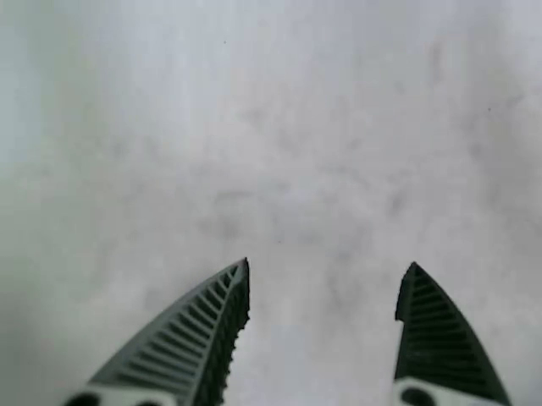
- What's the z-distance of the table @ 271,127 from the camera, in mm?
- ~126 mm.
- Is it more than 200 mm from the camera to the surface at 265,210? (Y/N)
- N.
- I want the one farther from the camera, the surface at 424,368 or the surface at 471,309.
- The surface at 471,309.
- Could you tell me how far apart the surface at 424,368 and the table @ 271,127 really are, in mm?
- ~80 mm.
